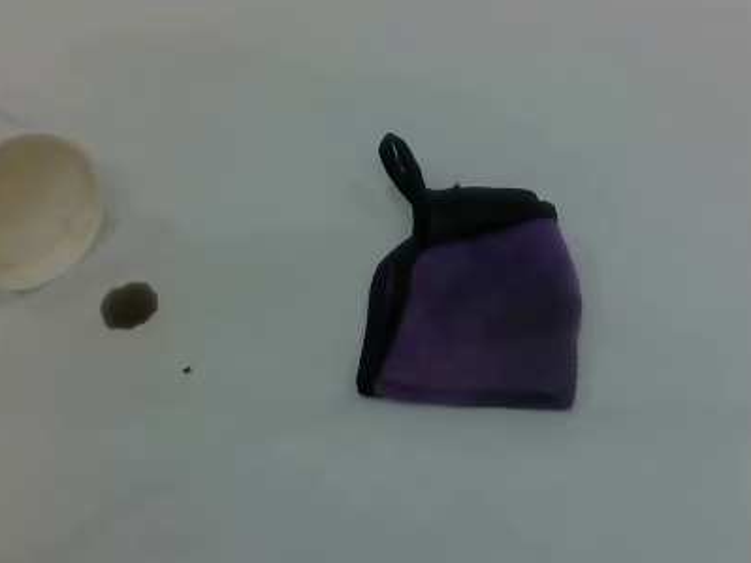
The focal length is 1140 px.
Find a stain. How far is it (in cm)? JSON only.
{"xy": [128, 305], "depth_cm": 61.6}
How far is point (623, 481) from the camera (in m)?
0.53
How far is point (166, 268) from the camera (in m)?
0.63
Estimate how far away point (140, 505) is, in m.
0.55
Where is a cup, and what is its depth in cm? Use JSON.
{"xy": [6, 193], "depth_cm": 63.1}
